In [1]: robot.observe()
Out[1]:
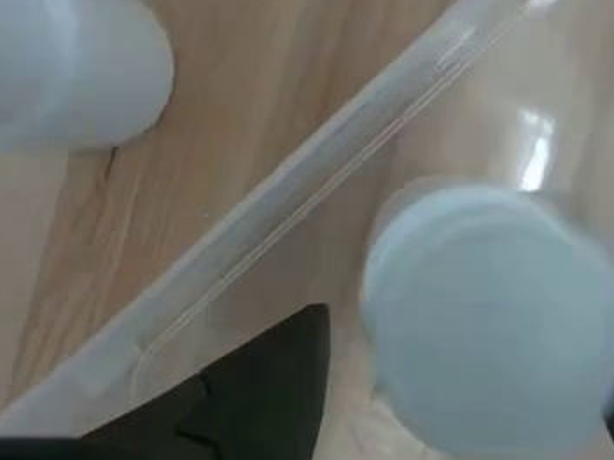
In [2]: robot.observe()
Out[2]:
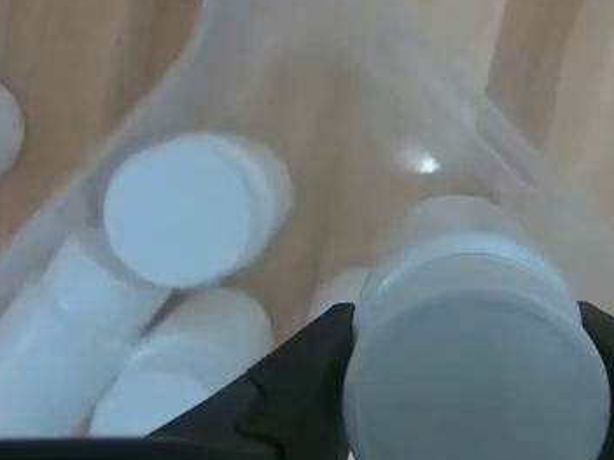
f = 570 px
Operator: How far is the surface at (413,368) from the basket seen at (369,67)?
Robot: 155 mm
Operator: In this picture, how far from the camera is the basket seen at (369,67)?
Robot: 206 mm
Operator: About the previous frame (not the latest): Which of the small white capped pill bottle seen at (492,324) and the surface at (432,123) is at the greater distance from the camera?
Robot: the surface at (432,123)
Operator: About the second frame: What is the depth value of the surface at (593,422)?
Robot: 71 mm
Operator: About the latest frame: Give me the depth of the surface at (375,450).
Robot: 76 mm
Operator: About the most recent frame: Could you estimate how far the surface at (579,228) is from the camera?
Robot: 211 mm
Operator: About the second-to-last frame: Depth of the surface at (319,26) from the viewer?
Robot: 141 mm
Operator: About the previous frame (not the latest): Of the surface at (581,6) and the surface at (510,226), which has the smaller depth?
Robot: the surface at (510,226)
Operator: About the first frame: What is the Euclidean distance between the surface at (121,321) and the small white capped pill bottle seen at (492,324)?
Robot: 114 mm
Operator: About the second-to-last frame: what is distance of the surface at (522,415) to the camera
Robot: 72 mm
